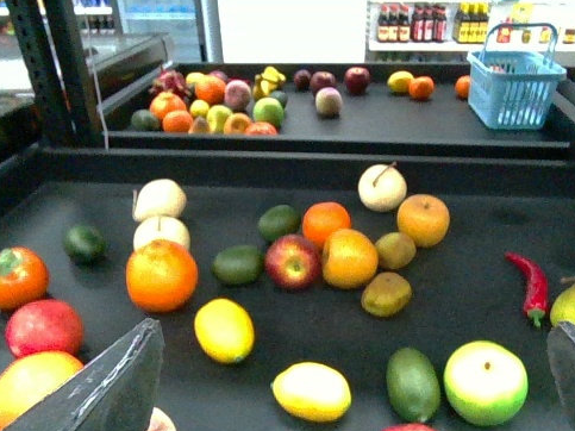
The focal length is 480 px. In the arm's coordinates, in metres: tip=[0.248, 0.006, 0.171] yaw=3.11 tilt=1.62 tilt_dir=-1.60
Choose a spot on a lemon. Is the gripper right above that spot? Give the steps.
Lemon: at (308, 389)
Going straight down, the gripper lands: below the picture
Error right in the picture ≈ -0.022 m
Error up in the picture ≈ 0.296 m
Picture right, in the arm's axes = (cos(yaw), sin(yaw)) = (cos(3.11), sin(3.11)) = (-1.000, 0.032)
Picture up, in the arm's axes = (-sin(yaw), cos(yaw)) = (-0.032, -1.000)
Move = error right × picture right + error up × picture up = -0.022 × (-1.000, 0.032) + 0.296 × (-0.032, -1.000) = (0.013, -0.297) m
New position = tip + move = (0.248, 0.006) + (0.013, -0.297) = (0.261, -0.291) m
Distance to move = √(0.013² + (-0.297)²) = 0.297 m
Lined up (within 0.02 m)? 0.297 ≥ 0.02, so no
